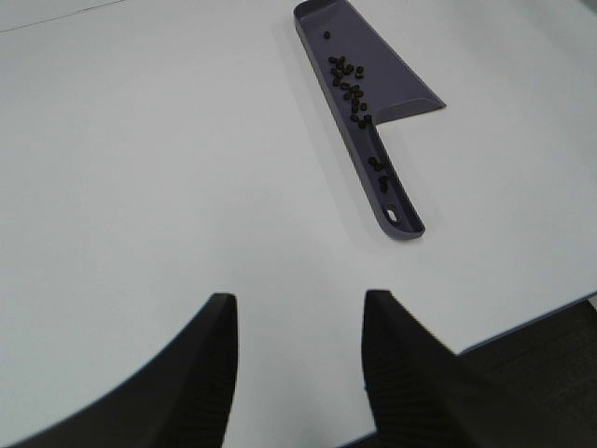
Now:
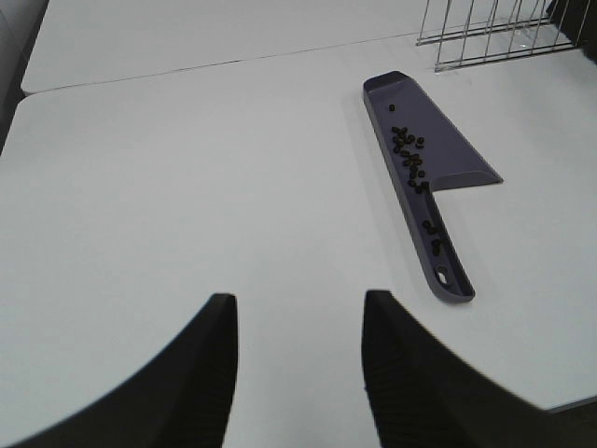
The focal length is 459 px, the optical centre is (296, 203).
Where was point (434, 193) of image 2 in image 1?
[377, 127]
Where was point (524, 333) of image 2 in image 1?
[474, 261]
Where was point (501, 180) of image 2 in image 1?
[444, 105]
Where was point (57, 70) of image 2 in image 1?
out of view
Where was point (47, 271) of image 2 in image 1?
out of view
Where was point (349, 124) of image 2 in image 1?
[283, 57]
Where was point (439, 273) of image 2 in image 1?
[389, 211]
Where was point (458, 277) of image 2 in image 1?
[407, 213]
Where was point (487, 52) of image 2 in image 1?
out of view
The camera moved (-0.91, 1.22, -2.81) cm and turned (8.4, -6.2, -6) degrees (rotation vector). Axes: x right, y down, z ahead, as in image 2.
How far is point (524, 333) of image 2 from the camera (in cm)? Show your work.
Same point in image 1: (474, 261)
Lens distortion: small
With the camera's turn undone = (474, 261) rotated by (-8.4, 6.2, 6) degrees = (530, 359)
Shift in y = 359 - 333 = 26 px
Pixels from centre = 359 - 203 = 156 px
Depth = (focal length · move down - pixels from centre · move ahead) / shift = (459 · 1.22 - 156 · (-2.81)) / 26 = (559.98 - (-438.36)) / 26 = 998.34 / 26 = 38.4 cm
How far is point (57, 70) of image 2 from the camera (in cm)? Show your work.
Same point in image 1: out of view, so can't triangulate
Estimated depth ≈ 70.5 cm
